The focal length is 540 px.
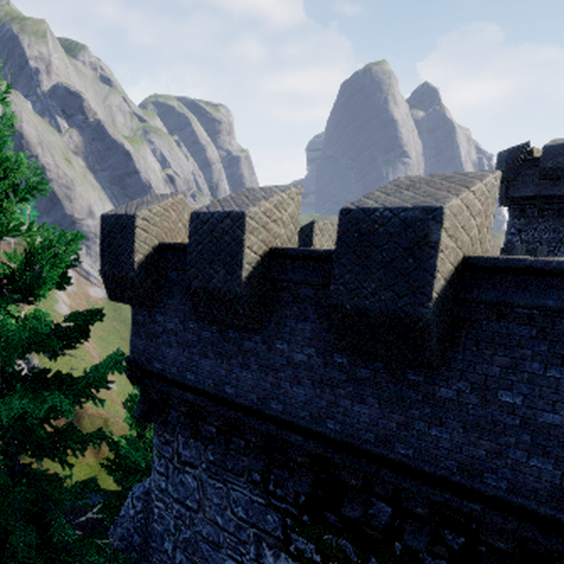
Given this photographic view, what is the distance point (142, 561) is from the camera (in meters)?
12.1

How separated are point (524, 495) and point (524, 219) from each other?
32135mm

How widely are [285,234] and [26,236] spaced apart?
5162mm

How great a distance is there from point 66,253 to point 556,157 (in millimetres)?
30851

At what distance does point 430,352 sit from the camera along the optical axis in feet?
20.9

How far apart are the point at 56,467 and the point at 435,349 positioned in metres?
42.2

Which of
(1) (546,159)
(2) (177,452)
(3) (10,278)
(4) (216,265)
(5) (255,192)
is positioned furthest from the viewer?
(1) (546,159)

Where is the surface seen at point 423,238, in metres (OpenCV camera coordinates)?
(1.47, -0.42, 6.29)

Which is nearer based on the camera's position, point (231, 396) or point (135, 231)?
point (231, 396)

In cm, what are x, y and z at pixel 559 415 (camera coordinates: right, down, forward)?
(276, 139, 580)

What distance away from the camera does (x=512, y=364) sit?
241 inches

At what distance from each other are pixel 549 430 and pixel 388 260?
2453 mm

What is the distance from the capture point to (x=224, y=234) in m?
8.44

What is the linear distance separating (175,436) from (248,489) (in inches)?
89.7

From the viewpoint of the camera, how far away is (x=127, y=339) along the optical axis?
251ft

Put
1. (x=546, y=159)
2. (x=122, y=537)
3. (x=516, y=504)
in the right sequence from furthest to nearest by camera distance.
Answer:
(x=546, y=159), (x=122, y=537), (x=516, y=504)

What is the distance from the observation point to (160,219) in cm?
1059

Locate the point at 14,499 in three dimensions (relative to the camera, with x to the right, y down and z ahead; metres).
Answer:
(-4.72, 3.80, 8.47)

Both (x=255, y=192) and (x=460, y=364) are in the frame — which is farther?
(x=255, y=192)

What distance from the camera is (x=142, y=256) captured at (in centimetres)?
1031

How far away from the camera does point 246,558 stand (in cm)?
946

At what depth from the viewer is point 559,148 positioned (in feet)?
110

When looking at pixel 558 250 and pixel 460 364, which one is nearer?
pixel 460 364
